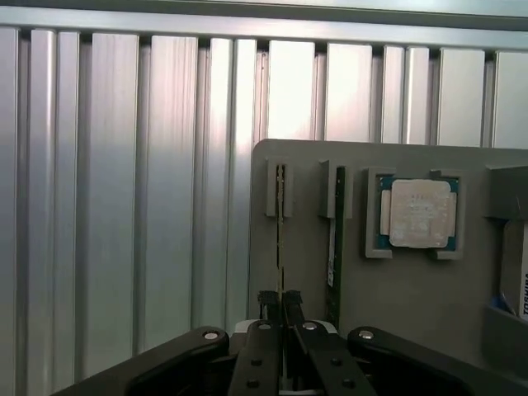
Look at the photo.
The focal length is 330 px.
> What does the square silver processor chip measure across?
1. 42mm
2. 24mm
1.
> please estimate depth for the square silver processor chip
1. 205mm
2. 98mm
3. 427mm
1.
